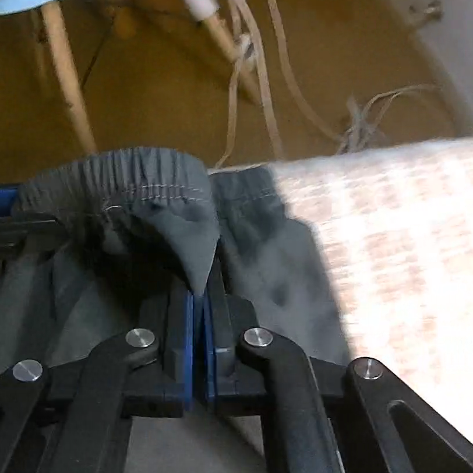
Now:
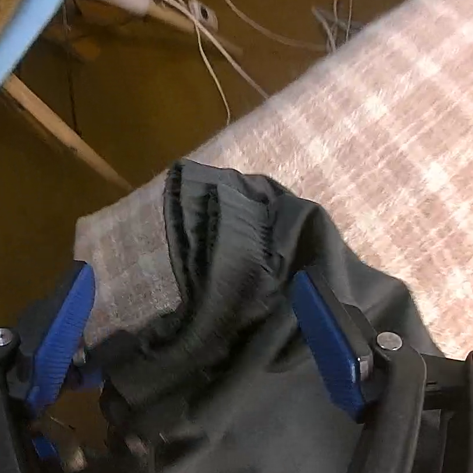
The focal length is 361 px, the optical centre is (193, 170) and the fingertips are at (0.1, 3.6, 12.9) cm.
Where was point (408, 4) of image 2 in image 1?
[468, 140]
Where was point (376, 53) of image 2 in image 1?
[432, 169]
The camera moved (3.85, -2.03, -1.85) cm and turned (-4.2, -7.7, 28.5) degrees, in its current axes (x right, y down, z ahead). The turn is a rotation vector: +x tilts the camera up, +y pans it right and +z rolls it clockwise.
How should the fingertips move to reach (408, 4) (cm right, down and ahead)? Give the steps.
Match in image 1: (468, 140)
Lens distortion: too large to triangulate
Depth by eye ≈ 16.4 cm
Right of the camera ≈ 12.4 cm
Down from the camera ≈ -9.6 cm
From the fingertips = (right, down, depth) - fingertips = (12.4, -9.6, 16.4) - (0.1, 3.6, 12.9) = (12.3, -13.2, 3.5) cm
Would closing now pinch that exact spot? no
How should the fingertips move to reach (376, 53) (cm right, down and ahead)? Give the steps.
Match in image 1: (432, 169)
Lens distortion: too large to triangulate
Depth by eye ≈ 16.7 cm
Right of the camera ≈ 9.7 cm
Down from the camera ≈ -6.2 cm
From the fingertips = (right, down, depth) - fingertips = (9.7, -6.2, 16.7) - (0.1, 3.6, 12.9) = (9.6, -9.8, 3.8) cm
Would closing now pinch that exact spot? no
